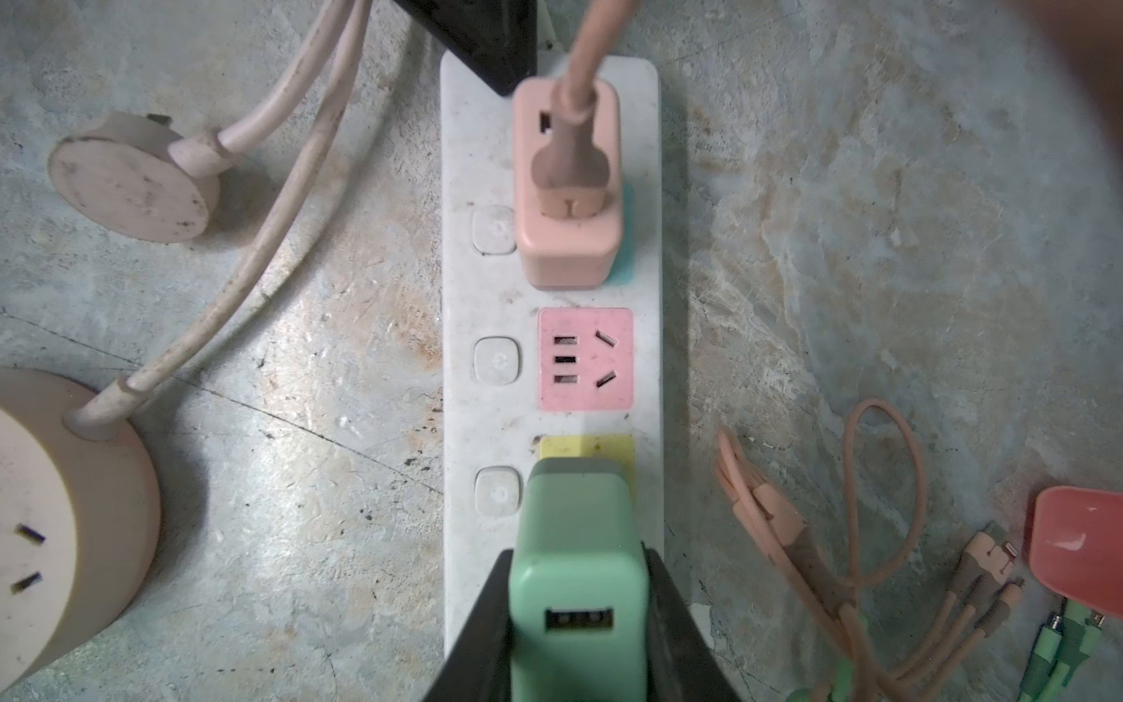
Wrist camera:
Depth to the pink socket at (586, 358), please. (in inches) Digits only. 5.5
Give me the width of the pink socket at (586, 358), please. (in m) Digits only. 0.033
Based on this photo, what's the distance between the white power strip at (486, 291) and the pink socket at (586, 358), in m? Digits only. 0.041
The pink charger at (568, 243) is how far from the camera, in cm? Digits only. 9.0
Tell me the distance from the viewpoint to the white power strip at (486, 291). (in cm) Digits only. 13.5
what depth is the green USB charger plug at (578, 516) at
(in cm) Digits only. 8.2
